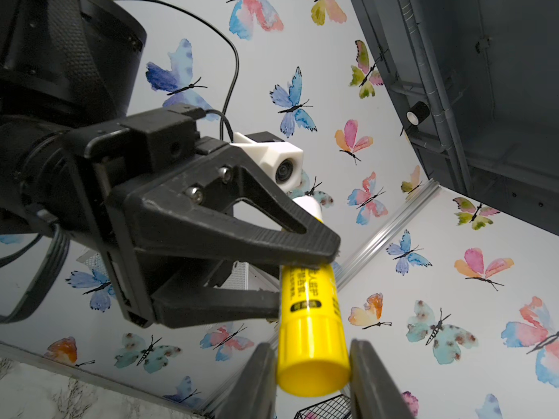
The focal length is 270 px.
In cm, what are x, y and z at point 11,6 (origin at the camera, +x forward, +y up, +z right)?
(13.0, 8.3, -11.7)

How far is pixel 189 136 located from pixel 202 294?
0.217ft

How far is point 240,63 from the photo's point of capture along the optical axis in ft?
1.806

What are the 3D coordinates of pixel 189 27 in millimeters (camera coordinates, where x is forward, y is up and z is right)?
(499, 306, -159)

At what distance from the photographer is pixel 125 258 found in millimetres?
112

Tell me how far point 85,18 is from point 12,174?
7.6 centimetres

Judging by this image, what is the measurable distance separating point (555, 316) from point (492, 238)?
0.197m

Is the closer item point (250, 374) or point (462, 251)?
point (250, 374)

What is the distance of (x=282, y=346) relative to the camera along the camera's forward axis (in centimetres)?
8.5

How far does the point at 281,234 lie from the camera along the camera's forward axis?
105 mm

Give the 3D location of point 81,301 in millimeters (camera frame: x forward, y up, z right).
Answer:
(626, -185, -420)

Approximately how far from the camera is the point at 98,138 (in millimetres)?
97

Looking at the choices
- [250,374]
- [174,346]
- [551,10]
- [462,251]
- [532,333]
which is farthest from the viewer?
[551,10]

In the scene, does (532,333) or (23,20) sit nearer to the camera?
(23,20)

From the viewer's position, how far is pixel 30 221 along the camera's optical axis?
13.5 centimetres

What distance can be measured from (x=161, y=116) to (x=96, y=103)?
56 mm

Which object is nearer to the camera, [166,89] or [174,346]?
[166,89]

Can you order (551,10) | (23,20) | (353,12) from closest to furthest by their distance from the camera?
(23,20), (353,12), (551,10)

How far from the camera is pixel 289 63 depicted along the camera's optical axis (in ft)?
1.915

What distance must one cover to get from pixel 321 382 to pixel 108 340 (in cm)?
76.2

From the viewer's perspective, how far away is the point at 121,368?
0.718 metres

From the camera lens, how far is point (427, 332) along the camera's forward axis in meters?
0.605

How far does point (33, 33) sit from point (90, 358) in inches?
29.33
